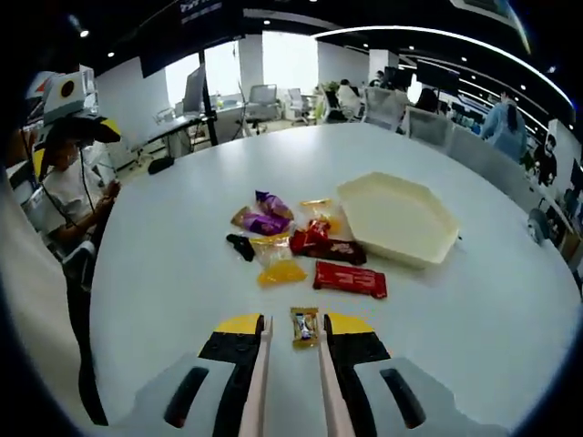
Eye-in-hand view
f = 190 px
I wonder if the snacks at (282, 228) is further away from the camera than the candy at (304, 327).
Yes.

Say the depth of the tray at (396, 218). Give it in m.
0.280

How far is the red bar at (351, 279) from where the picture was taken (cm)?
19.7

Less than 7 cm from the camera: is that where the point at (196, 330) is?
No.

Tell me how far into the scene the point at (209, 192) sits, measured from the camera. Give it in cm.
36.1

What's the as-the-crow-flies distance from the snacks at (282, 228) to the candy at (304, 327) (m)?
0.138

